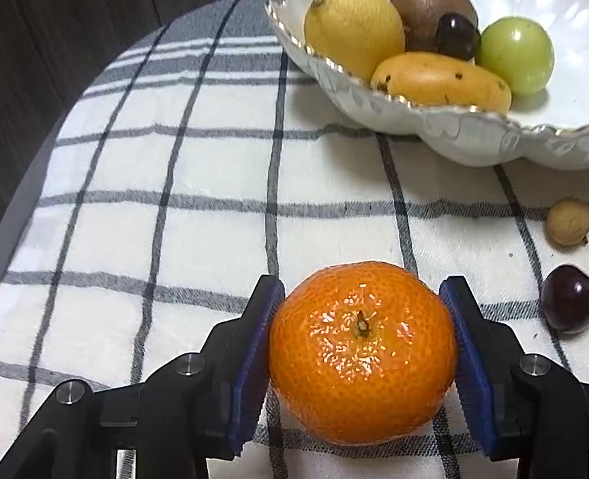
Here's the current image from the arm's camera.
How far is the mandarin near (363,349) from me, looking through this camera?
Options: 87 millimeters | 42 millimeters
87 millimeters
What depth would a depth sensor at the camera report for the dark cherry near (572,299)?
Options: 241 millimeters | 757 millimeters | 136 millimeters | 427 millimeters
136 millimeters
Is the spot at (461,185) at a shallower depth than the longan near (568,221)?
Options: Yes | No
No
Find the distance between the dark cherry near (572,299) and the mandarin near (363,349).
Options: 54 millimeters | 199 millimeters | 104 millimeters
104 millimeters
